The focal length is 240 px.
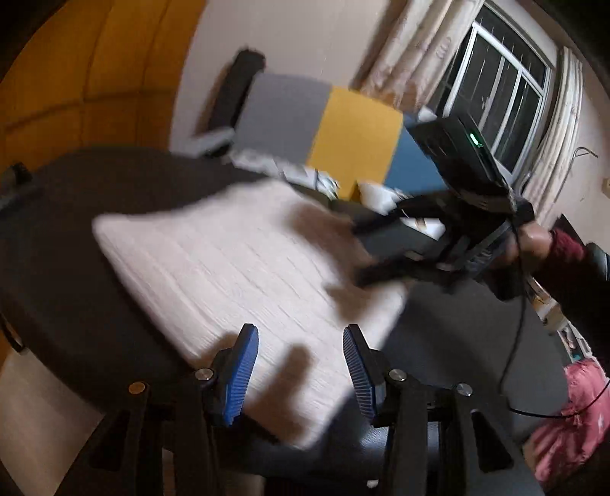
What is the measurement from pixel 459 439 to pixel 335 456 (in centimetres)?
15.8

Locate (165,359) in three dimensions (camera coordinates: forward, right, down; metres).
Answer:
(0.180, -0.123, 0.085)

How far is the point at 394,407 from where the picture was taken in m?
0.067

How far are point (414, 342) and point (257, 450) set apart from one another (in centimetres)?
24.5

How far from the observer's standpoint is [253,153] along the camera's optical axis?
3.165ft

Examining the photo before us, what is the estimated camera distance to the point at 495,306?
448 mm

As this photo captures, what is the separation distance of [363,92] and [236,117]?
704mm

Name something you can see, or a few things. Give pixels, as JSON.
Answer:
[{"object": "green indicator light", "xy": [474, 139]}]

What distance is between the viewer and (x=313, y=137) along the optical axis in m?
0.997

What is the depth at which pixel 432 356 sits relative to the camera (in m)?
0.275

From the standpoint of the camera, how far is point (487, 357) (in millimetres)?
300

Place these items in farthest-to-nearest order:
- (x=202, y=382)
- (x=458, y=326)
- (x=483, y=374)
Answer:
(x=458, y=326), (x=483, y=374), (x=202, y=382)

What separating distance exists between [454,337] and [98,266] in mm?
536

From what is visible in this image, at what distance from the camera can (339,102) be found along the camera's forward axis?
925mm

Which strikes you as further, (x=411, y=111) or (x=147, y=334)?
(x=411, y=111)

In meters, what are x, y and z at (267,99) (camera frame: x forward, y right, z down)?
(0.935, -0.157, -0.820)

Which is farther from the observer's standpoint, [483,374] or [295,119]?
[295,119]

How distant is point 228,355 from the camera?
0.306ft
